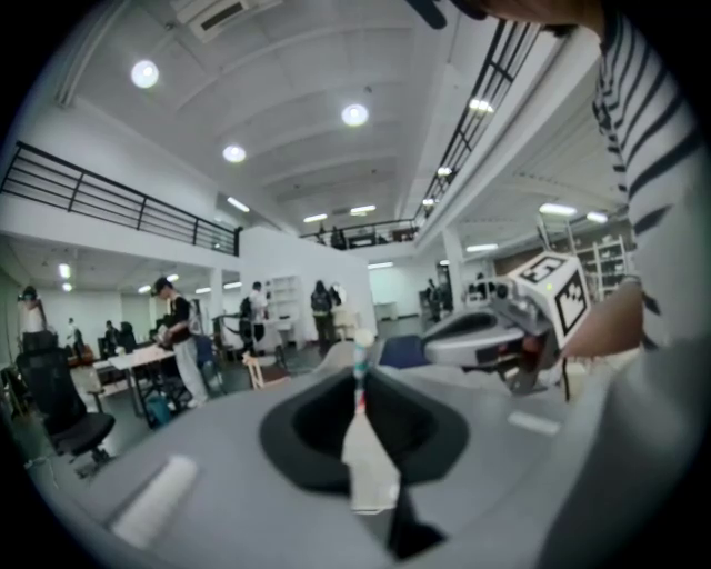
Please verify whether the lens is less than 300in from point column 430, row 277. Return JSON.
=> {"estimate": true}
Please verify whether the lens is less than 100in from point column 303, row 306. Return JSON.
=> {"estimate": false}
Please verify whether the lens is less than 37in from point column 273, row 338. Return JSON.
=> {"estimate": false}
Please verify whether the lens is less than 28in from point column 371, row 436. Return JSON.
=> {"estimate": true}
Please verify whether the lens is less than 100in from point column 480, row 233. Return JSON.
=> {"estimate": false}
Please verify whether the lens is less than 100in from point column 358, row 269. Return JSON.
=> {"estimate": false}
